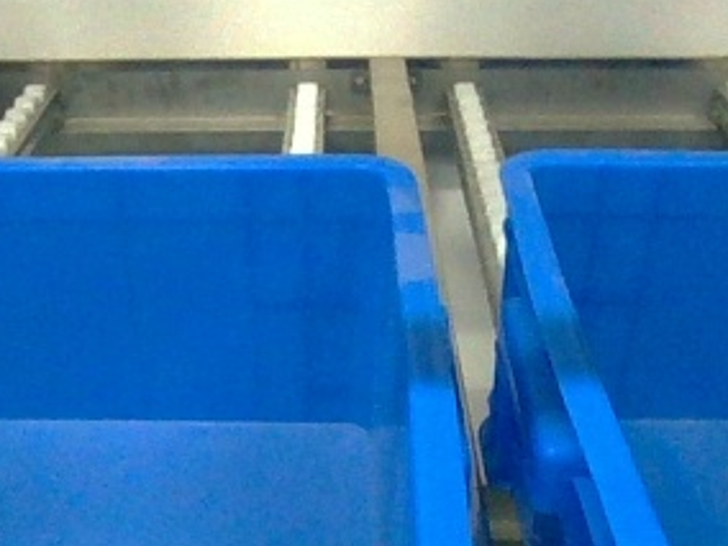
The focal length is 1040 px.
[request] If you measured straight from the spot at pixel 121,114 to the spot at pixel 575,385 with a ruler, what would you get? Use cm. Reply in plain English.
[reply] Going straight from the spot at pixel 121,114 to the spot at pixel 575,385 covers 90.2 cm.
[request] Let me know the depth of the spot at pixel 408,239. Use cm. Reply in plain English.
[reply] Along the camera's viewing axis, the spot at pixel 408,239 is 44.3 cm out.
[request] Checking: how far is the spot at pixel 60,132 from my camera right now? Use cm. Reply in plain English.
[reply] The depth of the spot at pixel 60,132 is 113.2 cm.
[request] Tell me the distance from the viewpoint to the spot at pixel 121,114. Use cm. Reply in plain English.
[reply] The camera sees the spot at pixel 121,114 at a depth of 115.4 cm.
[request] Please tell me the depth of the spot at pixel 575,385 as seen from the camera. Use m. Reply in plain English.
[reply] The z-distance from the camera to the spot at pixel 575,385 is 0.344 m.
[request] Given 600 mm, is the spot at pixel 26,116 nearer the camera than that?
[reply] No.
